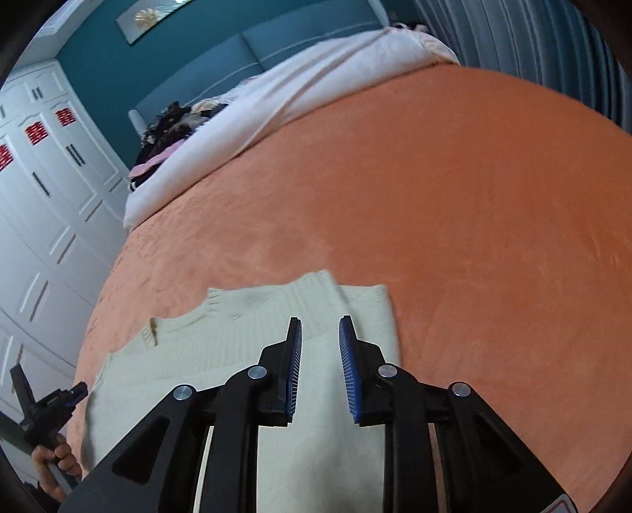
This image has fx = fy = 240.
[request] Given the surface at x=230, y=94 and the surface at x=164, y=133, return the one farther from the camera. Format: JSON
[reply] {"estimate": "surface at x=230, y=94"}
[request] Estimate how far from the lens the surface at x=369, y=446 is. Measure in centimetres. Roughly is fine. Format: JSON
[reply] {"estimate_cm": 13}
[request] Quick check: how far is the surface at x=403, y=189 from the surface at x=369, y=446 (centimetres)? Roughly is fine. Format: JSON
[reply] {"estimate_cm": 28}
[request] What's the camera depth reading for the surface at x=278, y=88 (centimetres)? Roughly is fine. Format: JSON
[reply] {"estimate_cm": 71}
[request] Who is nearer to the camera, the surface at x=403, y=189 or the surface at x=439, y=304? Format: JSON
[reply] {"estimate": "surface at x=439, y=304"}
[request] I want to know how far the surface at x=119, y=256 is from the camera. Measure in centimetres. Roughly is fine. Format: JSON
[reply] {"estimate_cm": 71}
